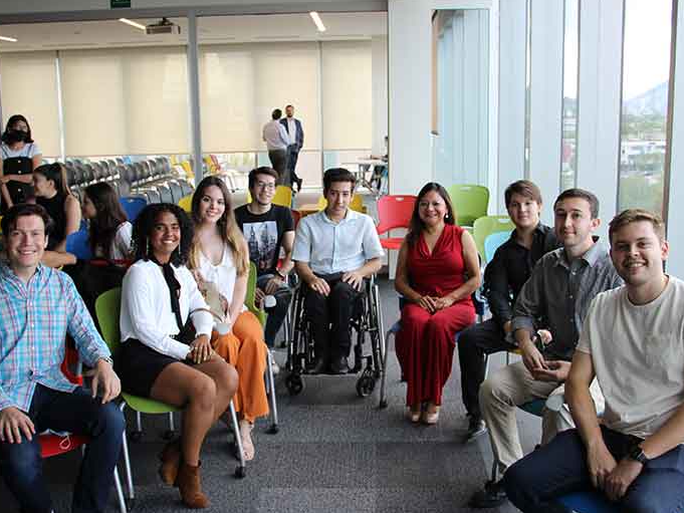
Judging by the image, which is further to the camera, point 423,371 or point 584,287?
point 423,371

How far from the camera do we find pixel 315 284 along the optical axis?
4.69 m

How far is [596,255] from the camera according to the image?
3395 mm

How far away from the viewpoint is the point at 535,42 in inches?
255

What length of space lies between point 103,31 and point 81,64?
0.55m

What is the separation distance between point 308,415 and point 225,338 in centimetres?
89

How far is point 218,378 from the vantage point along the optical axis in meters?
3.58

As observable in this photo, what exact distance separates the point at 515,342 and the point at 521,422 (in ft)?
2.42

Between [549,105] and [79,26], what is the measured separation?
5.03 metres

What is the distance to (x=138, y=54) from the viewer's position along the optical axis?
8465mm

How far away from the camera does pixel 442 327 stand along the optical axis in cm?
425

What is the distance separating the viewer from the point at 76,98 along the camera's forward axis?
8727 mm

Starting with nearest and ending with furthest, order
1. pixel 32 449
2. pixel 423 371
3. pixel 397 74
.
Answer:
pixel 32 449
pixel 423 371
pixel 397 74

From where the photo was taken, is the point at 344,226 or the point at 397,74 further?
the point at 397,74

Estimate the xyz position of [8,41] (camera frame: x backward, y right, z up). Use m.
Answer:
(-8.20, -3.53, 2.28)

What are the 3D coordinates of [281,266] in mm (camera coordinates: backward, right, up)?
(-5090, -394, -66)

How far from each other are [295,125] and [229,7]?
150 cm

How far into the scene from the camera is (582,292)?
338cm

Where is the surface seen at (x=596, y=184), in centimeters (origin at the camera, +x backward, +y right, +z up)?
(-471, 152, 43)

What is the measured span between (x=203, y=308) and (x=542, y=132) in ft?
11.8

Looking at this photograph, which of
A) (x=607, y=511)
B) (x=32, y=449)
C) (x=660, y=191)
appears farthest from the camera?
(x=660, y=191)

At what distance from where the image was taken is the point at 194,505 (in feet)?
11.3

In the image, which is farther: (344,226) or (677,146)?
(344,226)
